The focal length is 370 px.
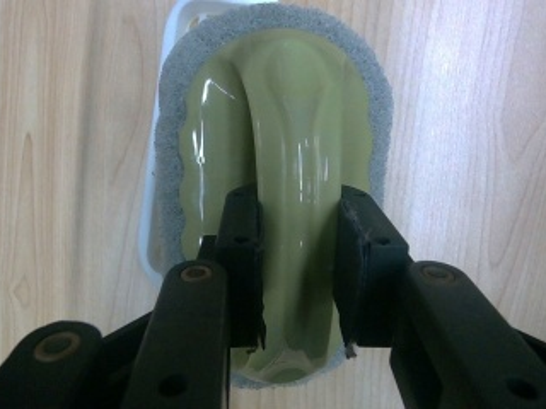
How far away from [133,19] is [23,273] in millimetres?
176

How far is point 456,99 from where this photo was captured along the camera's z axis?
201 millimetres

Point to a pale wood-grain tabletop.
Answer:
(9, 171)

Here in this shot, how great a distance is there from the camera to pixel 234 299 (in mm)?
78

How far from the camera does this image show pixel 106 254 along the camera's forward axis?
230 mm

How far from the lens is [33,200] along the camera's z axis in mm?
230

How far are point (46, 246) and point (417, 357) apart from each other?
238 mm

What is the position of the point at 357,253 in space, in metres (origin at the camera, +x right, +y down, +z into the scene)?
(0.018, 0.010, 0.080)

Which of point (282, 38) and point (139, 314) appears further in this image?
point (139, 314)

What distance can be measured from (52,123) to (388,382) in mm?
257

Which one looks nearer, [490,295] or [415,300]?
[415,300]

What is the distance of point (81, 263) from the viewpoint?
0.232 m

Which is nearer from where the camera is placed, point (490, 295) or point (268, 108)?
point (268, 108)

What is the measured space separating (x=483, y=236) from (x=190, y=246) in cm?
16.6

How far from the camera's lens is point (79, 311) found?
236 millimetres

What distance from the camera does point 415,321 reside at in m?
0.068

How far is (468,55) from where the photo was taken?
7.81 inches

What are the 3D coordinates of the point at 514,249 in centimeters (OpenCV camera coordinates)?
(13.3, 2.5, 20.7)
